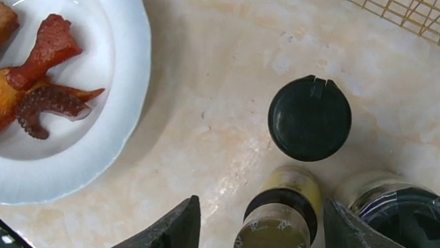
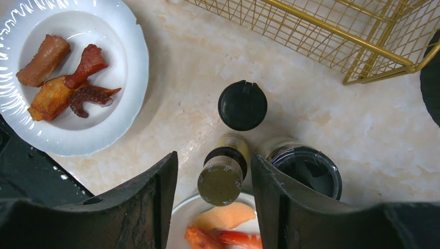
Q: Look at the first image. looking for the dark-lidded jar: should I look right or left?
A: Right
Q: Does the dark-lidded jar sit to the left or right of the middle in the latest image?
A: Right
